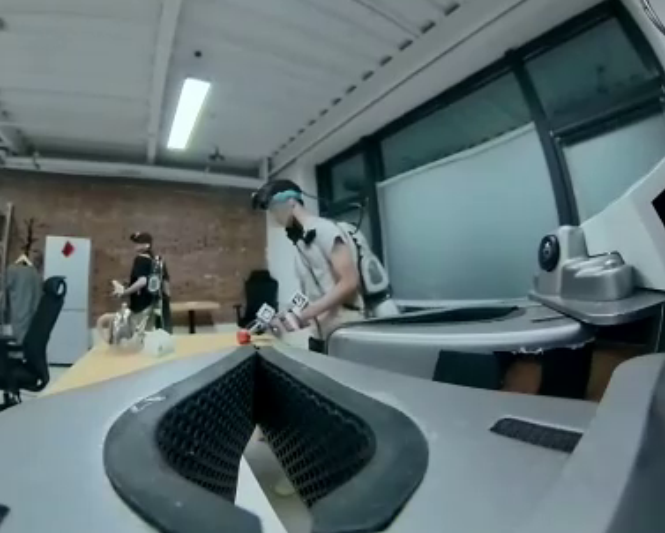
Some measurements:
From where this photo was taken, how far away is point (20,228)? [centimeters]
The camera is 186.4 cm from point (20,228).
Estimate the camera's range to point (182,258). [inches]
Close to 131.7 in.
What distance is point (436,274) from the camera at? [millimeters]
It's 2500 mm away.
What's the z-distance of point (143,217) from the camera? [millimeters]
Its depth is about 2979 mm.
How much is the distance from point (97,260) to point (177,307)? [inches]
Just about 51.2 in.
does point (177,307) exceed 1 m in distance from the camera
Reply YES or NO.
YES.
